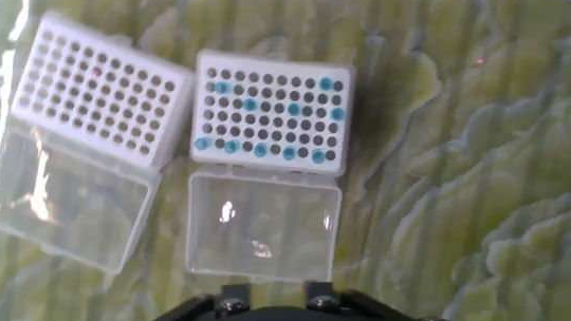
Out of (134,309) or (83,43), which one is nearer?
(83,43)

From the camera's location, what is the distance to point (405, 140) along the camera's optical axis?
1.354 ft

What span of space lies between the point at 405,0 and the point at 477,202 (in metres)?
0.184

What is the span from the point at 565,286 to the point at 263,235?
10.73 inches

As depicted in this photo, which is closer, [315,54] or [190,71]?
[190,71]

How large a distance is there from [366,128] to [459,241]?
0.429 feet

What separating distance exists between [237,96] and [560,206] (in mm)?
297

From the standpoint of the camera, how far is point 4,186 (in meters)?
0.419

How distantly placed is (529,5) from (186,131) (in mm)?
307

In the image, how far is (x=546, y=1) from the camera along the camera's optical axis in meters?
0.398

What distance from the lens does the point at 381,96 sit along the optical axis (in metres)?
0.408

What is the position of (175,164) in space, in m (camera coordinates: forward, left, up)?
(0.416, 0.096, -0.003)

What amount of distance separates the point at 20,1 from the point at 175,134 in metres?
0.175

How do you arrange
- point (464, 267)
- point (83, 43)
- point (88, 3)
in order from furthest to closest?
point (464, 267)
point (88, 3)
point (83, 43)

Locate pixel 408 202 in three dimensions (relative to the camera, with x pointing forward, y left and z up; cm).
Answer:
(41.9, -10.8, -3.7)

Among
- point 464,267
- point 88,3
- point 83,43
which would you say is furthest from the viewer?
point 464,267

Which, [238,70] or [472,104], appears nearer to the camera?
[238,70]

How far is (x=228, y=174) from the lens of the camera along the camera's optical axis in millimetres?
386

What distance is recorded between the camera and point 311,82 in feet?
1.149

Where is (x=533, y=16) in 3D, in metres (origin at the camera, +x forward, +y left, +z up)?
(0.400, -0.207, 0.121)

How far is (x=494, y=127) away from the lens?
1.348ft

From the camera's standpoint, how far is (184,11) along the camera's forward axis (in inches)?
15.75

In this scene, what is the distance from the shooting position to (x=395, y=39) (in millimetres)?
402
